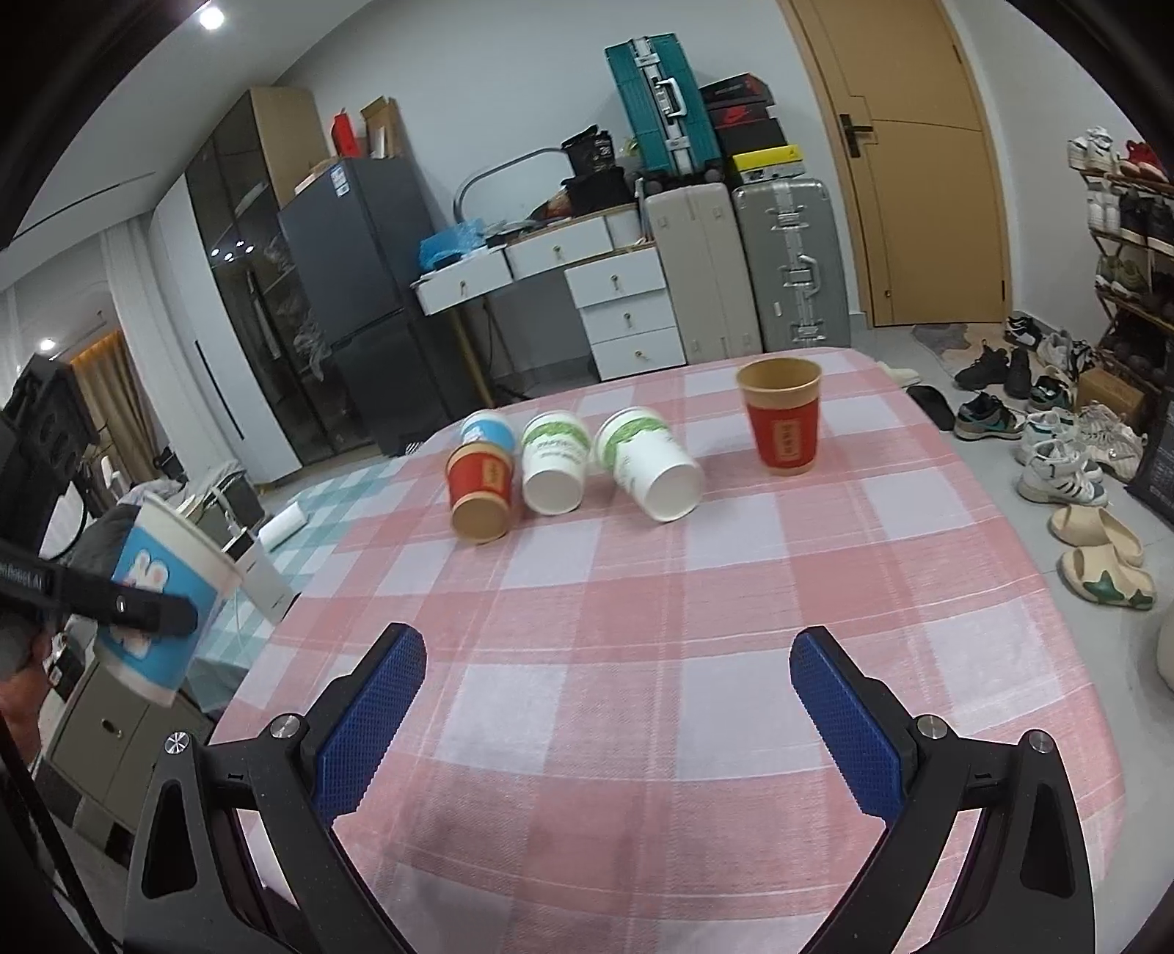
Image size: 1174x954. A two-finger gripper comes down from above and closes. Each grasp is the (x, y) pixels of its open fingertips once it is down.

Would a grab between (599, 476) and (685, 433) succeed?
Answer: Yes

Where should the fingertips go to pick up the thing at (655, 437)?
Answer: [[607, 483], [690, 445]]

